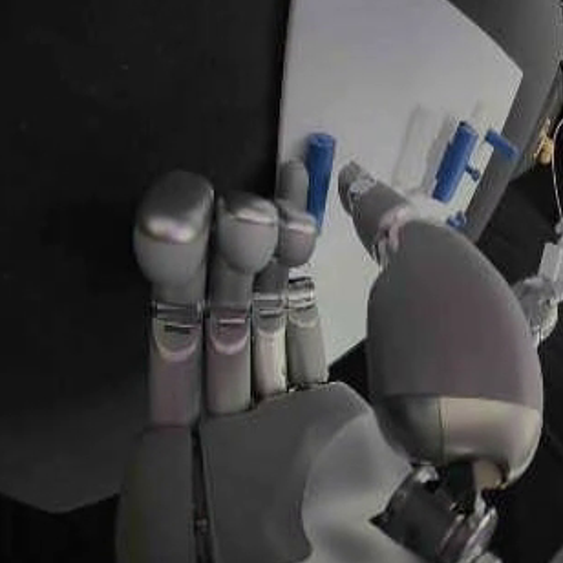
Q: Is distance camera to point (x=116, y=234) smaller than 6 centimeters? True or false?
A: False.
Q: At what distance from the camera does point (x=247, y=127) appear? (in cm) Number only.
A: 11
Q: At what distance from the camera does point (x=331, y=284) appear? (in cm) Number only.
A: 22
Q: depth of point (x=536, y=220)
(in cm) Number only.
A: 152
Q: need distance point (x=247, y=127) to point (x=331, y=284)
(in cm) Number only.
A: 14
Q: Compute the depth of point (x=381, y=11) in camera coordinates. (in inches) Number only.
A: 4
